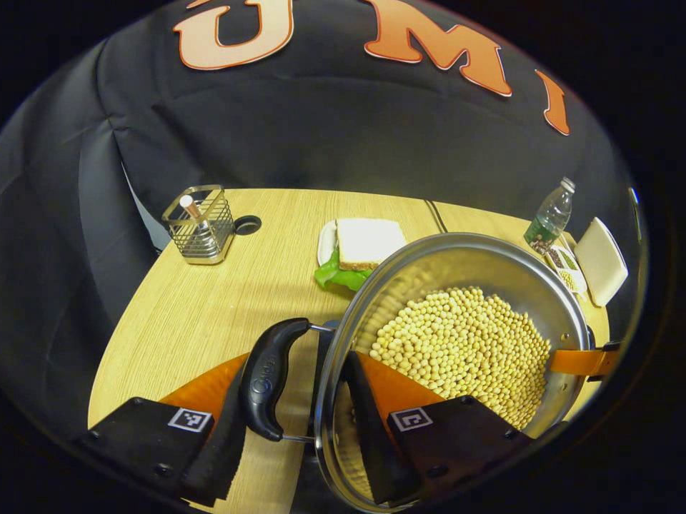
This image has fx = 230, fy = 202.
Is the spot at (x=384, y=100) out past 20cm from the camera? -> yes
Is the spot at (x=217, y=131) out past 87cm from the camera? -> no
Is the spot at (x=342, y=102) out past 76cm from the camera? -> no
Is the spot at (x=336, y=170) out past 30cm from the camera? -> yes
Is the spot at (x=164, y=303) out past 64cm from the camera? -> no
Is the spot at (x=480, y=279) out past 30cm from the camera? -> no
